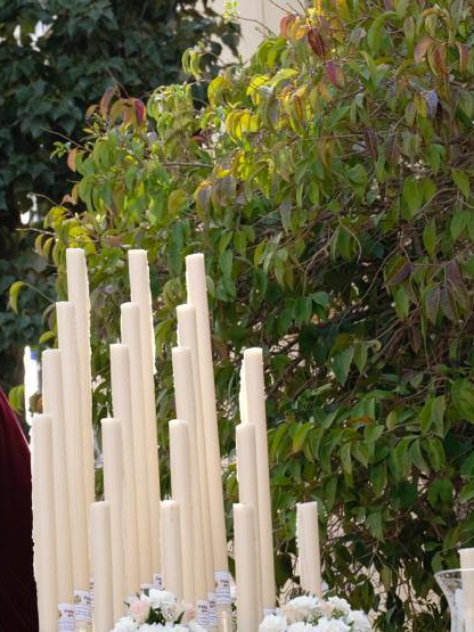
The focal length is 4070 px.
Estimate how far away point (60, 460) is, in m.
5.730
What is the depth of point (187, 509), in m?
5.754
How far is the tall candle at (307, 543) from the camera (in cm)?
583.6
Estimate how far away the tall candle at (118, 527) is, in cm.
564.5
